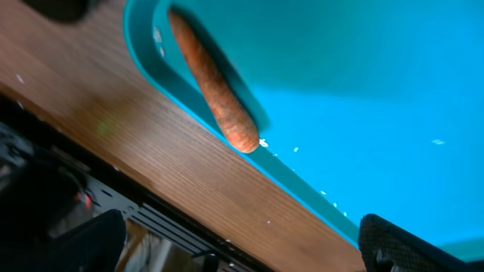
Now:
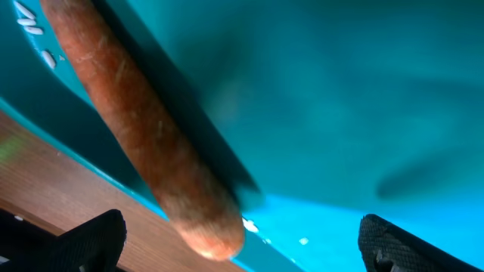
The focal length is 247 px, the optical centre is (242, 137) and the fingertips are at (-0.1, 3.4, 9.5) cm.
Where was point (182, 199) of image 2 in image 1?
[227, 109]
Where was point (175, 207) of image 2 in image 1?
[223, 115]
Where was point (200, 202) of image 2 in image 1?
[235, 112]
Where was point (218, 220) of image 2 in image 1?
[244, 124]
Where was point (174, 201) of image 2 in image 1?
[223, 111]
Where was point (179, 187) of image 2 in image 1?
[225, 102]
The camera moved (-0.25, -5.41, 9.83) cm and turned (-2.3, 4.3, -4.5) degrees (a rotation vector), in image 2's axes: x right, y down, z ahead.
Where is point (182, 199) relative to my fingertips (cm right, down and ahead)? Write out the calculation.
In image 1: (227, 109)
Lens distortion: small
Without the rotation = (227, 109) rotated by (2.3, -4.3, 4.5) degrees = (211, 97)
Parallax in y = 97 - 199 = -102 px
Pixels from centre = 97 - 137 = -40 px
Depth = (focal length × move down - pixels from centre × move ahead) / parallax = (247 × (-5.41) - (-40) × 9.83) / (-102) = (-1336.27 - (-393.2)) / (-102) = -943.07 / (-102) = 9.2 cm
Right of the camera = (x - centre x) × depth / focal length = (182 - 242) × 9.2 / 247 = -2.2 cm
Down from the camera = (y - centre y) × depth / focal length = (199 - 137) × 9.2 / 247 = 2.3 cm
From the fingertips = (right, down, depth) - fingertips = (-2.2, 2.3, 9.2) - (-0.1, 3.4, 9.5) = (-2.1, -1.1, -0.3) cm
Between the fingers? maybe
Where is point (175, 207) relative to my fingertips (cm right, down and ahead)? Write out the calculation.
In image 1: (223, 115)
Lens distortion: small
Without the rotation = (223, 115) rotated by (2.3, -4.3, 4.5) degrees = (206, 103)
Parallax in y = 103 - 207 = -104 px
Pixels from centre = 103 - 137 = -34 px
Depth = (focal length × move down - pixels from centre × move ahead) / parallax = (247 × (-5.41) - (-34) × 9.83) / (-104) = (-1336.27 - (-334.22)) / (-104) = -1002.05 / (-104) = 9.6 cm
Right of the camera = (x - centre x) × depth / focal length = (175 - 242) × 9.6 / 247 = -2.6 cm
Down from the camera = (y - centre y) × depth / focal length = (207 - 137) × 9.6 / 247 = 2.7 cm
From the fingertips = (right, down, depth) - fingertips = (-2.6, 2.7, 9.6) - (-0.1, 3.4, 9.5) = (-2.5, -0.7, 0.1) cm
Between the fingers? maybe
